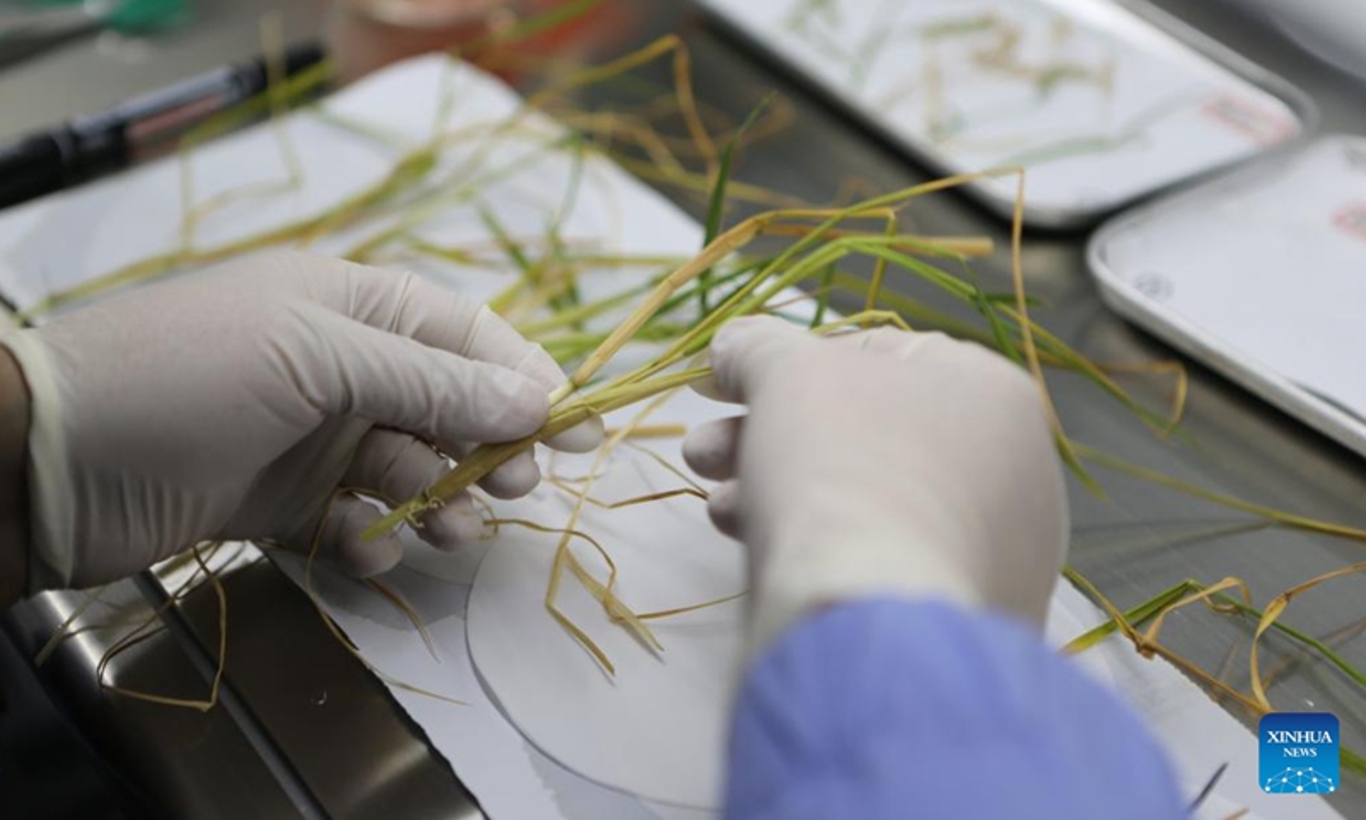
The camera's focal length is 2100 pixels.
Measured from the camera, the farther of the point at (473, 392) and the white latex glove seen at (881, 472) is the point at (473, 392).
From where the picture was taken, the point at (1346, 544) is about 29.2 in away.
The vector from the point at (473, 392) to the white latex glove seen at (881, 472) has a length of 6.2 in.
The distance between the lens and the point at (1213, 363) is 31.2 in.
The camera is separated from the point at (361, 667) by 27.1 in.
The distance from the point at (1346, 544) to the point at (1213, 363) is 3.6 in.
